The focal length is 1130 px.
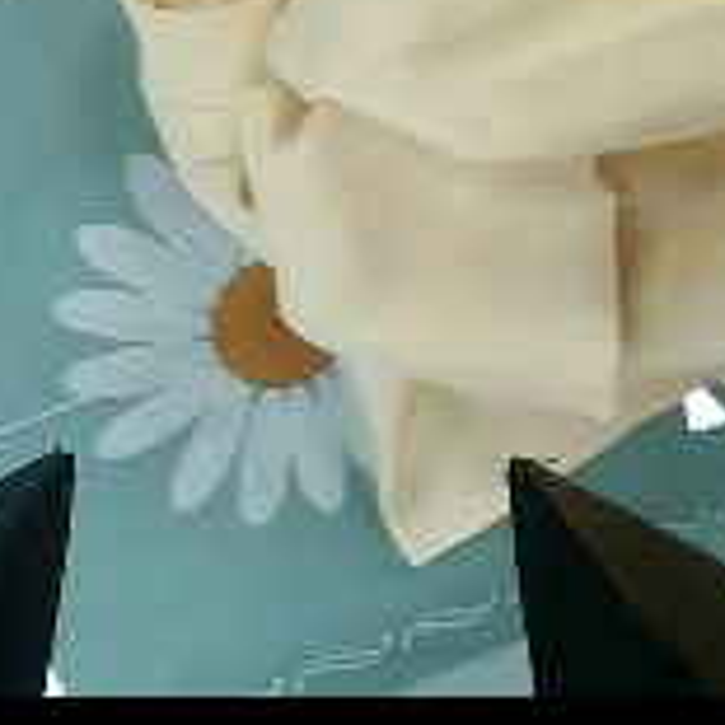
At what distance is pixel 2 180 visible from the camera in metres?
0.28

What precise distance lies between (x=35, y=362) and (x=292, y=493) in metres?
0.08

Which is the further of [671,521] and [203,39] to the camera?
[671,521]

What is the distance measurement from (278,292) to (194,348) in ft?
0.12

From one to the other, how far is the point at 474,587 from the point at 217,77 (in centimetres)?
17.8

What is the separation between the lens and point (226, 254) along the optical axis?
298 mm

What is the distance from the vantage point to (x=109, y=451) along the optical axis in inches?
12.13

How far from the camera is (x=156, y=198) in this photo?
28.9 cm

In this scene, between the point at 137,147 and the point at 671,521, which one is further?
the point at 671,521

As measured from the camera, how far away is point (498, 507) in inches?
13.10

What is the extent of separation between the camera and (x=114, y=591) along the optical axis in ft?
1.06

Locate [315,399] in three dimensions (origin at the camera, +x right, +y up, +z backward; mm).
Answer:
(-13, -10, -316)

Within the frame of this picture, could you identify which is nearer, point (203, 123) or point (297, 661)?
point (203, 123)

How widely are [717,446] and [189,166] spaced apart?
7.41 inches

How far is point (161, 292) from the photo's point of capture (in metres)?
0.30

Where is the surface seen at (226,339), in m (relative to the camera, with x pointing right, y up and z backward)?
(-0.037, 0.006, -0.304)

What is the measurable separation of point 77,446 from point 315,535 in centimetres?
7.4

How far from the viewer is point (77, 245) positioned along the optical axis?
0.947ft

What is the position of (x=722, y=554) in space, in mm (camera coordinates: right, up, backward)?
(116, -62, -370)

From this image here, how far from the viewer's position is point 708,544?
36.8 centimetres

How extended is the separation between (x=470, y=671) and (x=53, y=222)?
0.19 m
